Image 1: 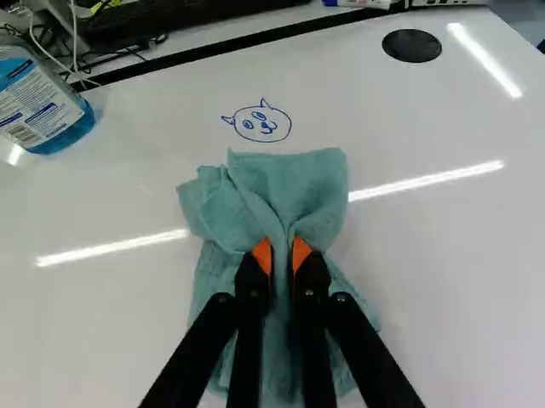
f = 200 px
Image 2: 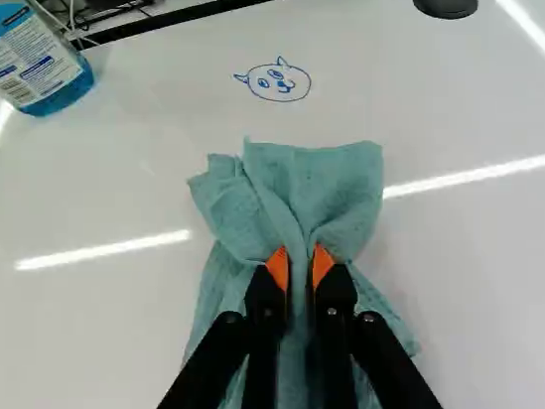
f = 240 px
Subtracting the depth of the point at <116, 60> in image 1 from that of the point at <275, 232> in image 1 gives -21.8 cm.
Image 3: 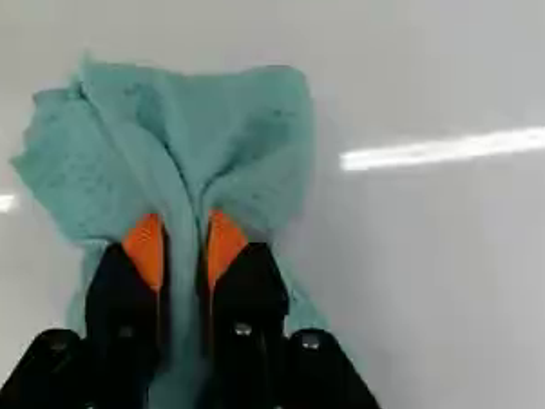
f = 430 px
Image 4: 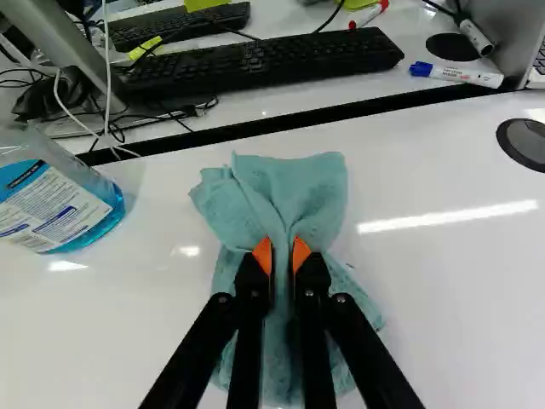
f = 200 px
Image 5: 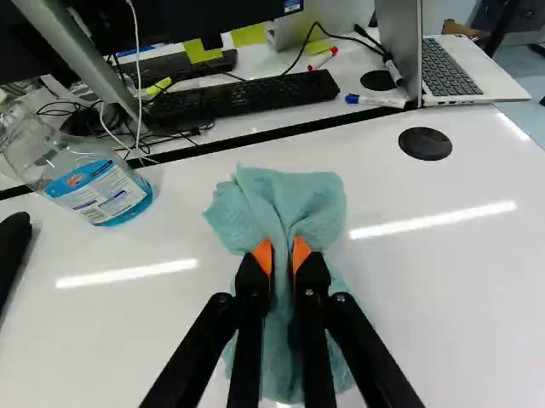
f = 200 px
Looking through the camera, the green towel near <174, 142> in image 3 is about 17.2 cm away.
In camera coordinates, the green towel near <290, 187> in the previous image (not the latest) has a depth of 17.8 cm.
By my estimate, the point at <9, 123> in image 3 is 26.5 cm from the camera.
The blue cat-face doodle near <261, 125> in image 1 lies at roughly 28.4 cm from the camera.
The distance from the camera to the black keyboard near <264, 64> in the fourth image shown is 31.3 cm.
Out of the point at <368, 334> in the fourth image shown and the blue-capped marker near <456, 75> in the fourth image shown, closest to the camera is the point at <368, 334> in the fourth image shown.
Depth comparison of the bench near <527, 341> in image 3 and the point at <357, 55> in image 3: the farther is the point at <357, 55> in image 3.
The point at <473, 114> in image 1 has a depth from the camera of 25.7 cm.
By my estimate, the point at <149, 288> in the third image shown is 12.9 cm from the camera.
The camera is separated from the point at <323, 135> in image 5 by 41.9 cm.
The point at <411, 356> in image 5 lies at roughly 22.3 cm from the camera.
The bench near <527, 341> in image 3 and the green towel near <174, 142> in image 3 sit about 20.5 cm from each other.
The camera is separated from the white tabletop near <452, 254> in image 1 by 19.7 cm.
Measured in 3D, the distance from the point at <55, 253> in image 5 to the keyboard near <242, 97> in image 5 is 46.7 cm.
